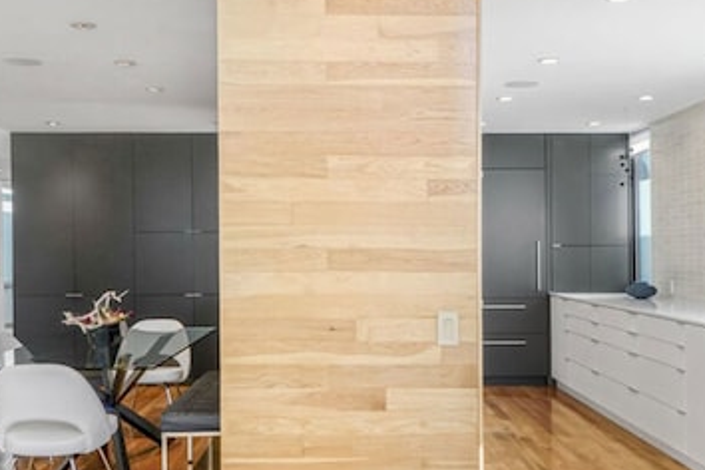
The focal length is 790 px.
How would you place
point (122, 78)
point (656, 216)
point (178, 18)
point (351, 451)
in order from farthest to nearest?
point (656, 216) > point (122, 78) > point (178, 18) > point (351, 451)

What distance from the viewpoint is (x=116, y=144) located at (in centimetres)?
787

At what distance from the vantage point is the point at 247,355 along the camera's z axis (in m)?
2.82

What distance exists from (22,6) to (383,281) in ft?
7.75

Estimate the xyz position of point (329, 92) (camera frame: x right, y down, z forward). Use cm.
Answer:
(-8, -51, 284)

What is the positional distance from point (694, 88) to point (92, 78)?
428 centimetres

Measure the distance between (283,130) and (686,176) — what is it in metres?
4.74

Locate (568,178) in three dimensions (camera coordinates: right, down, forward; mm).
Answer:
(2140, -559, 7823)

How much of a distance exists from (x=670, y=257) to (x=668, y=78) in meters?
2.01

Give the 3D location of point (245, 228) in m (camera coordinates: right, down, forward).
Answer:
(-0.38, -0.02, 2.82)

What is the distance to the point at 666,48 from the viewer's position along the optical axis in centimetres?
463

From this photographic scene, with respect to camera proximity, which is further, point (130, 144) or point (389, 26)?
point (130, 144)

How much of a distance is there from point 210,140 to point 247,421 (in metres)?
5.43

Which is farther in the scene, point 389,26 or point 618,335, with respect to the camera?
point 618,335

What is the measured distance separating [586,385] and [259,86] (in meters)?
4.72

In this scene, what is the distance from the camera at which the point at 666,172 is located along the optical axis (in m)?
6.90

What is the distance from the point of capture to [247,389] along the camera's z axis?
282 cm

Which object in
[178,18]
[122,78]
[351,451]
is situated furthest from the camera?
[122,78]

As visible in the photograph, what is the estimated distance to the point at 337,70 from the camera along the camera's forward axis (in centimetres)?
285

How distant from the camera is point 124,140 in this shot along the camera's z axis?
787 cm

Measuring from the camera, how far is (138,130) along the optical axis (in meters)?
7.78

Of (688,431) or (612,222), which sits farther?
(612,222)

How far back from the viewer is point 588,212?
7801 mm
